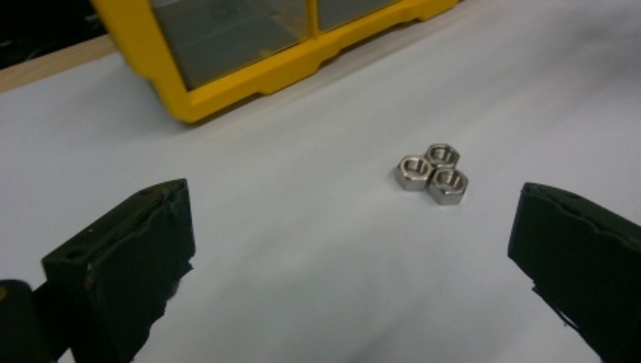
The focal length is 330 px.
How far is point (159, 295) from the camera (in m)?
0.074
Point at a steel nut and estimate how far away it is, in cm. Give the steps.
Location: (448, 185)
Endpoints: (441, 205), (453, 170)
Apparent size = sqrt((453 - 441)**2 + (205 - 170)**2) = 37 px
Actual size ~ 2.3 cm
Depth = focal length * actual size / apparent size = 330 * 2.3 / 37 = 20.5 cm
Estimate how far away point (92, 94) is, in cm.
29.3
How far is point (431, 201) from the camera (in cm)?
20.7
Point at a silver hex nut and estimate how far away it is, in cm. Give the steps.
Location: (442, 155)
Endpoints: (425, 157), (458, 157)
Apparent size = 458 - 425 = 33 px
Actual size ~ 2.2 cm
Depth = focal length * actual size / apparent size = 330 * 2.2 / 33 = 22.0 cm
